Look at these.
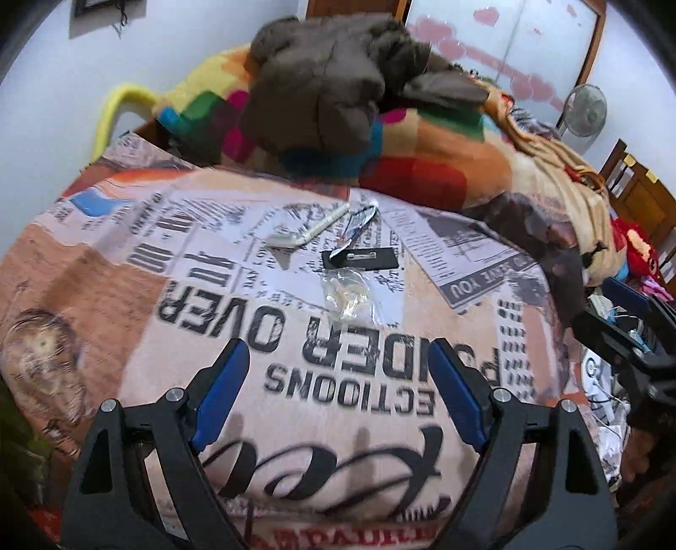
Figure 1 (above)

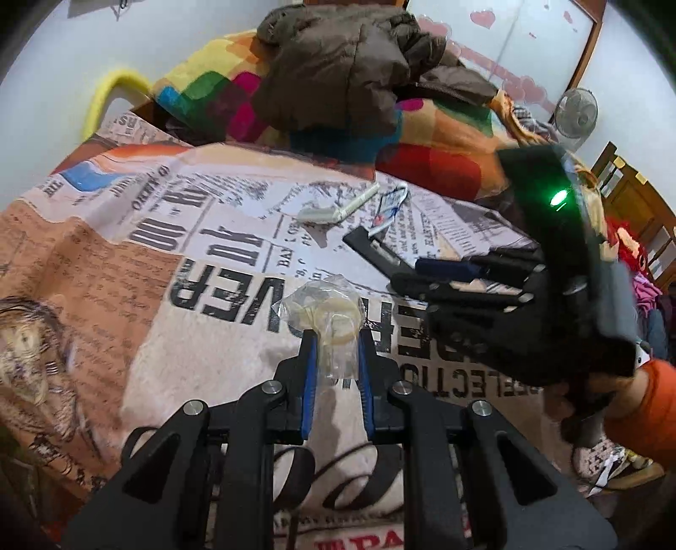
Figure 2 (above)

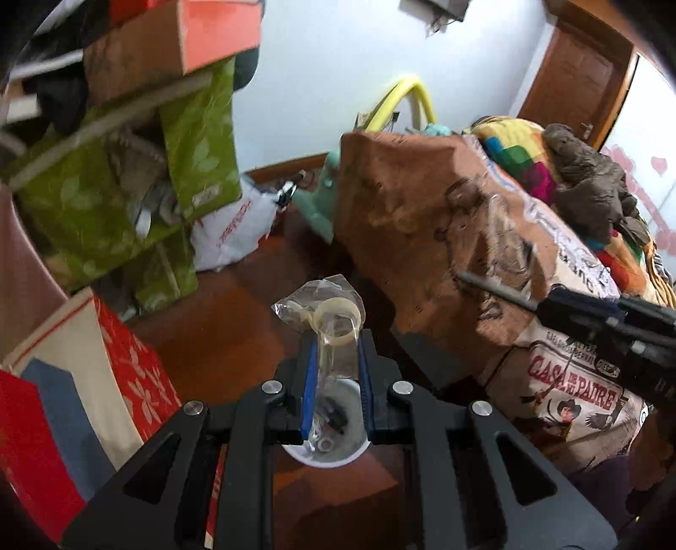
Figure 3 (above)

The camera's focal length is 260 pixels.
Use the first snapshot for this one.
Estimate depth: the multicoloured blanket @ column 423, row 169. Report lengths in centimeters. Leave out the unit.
36.9

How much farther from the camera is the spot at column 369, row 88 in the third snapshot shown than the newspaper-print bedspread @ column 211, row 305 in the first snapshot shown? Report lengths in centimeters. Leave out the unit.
76.2

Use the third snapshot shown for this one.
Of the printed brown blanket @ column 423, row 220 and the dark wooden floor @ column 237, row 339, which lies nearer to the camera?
printed brown blanket

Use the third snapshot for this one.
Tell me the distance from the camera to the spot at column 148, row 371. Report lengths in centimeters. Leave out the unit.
38.1

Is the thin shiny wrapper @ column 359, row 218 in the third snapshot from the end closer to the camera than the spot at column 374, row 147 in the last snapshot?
Yes.

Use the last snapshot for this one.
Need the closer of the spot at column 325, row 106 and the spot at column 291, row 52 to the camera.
spot at column 291, row 52

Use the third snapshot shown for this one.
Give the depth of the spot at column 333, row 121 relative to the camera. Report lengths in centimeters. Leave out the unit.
102.2

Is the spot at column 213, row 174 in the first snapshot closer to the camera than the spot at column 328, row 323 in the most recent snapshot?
No.

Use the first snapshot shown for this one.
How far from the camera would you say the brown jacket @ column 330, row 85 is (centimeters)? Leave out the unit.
24.1

